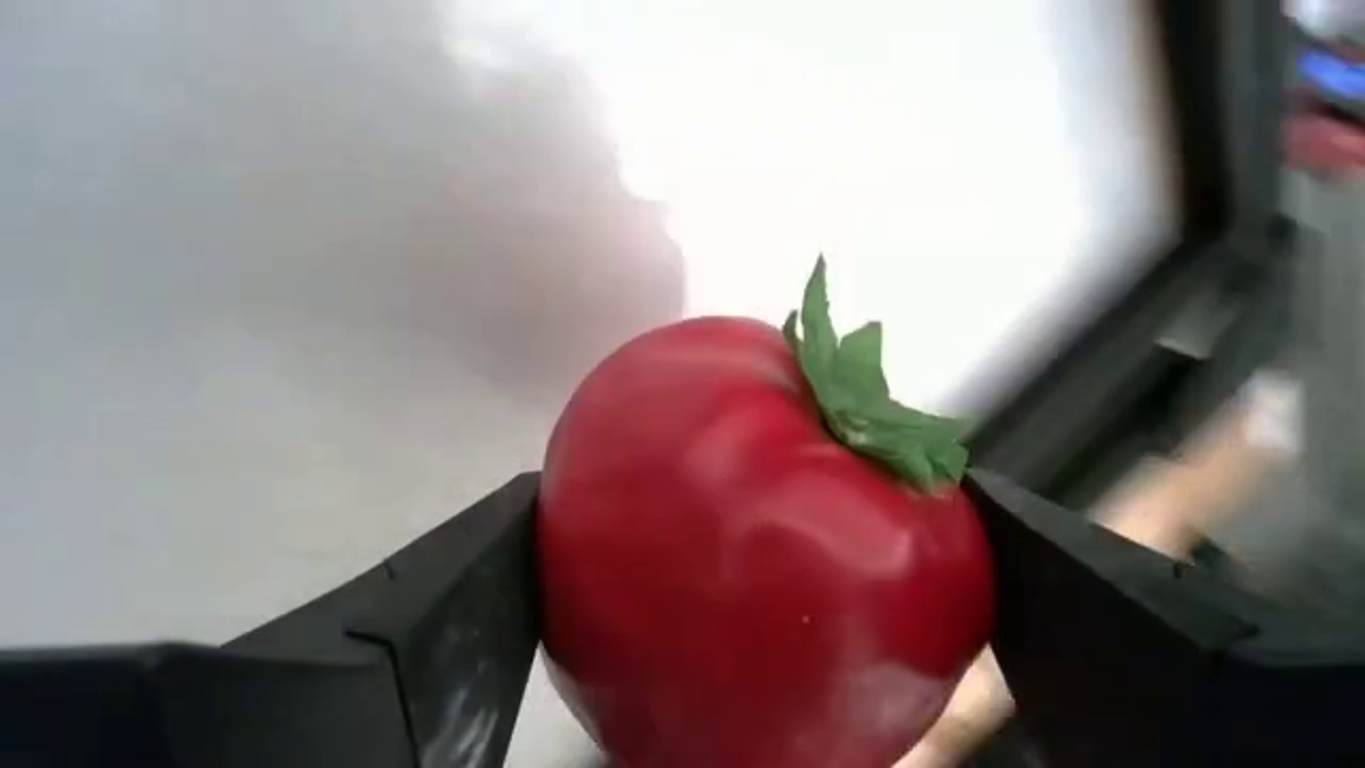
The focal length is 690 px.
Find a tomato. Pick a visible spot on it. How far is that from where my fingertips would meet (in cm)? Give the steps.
Where the fingertips would meet: pixel (757, 507), depth ≈ 10.9 cm
Tomato: pixel (771, 579), depth ≈ 7.1 cm
Forward = object depth − fingertip depth = 7.1 − 10.9 = -3.8 cm
Right of the fingertips ≈ -0.2 cm
Down from the fingertips ≈ 0.1 cm
Distance = √(forward² + right² + down²) = √((-3.8)² + (-0.2)² + 0.1²) = 3.8 cm
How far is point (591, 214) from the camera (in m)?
0.131
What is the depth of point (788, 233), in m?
0.151
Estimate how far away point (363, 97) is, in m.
0.108
